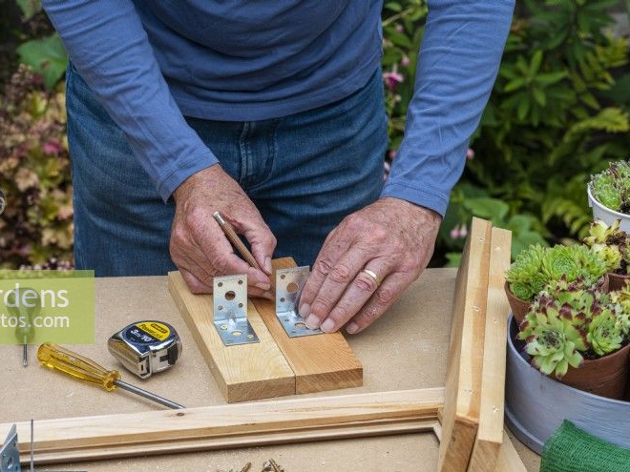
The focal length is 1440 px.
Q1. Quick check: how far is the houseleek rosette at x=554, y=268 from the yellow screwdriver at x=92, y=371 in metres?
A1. 0.46 m.

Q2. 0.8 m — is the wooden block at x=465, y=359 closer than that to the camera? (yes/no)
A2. No.

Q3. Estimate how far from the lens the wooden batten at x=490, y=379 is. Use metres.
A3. 1.31 m.

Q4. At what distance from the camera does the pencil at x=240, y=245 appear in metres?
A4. 1.52 m.

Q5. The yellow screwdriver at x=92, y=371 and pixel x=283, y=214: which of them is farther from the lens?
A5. Pixel x=283, y=214.

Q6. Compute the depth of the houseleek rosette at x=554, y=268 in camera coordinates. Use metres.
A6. 1.32 m.

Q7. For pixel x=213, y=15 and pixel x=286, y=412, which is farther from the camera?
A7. Pixel x=213, y=15.

